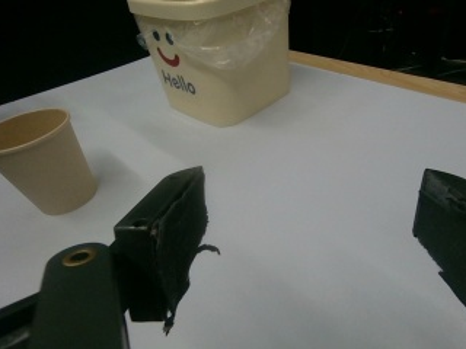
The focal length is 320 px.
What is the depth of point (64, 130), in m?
0.27
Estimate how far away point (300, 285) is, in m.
0.22
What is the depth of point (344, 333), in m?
0.20
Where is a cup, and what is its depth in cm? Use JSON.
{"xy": [29, 147], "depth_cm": 25.1}
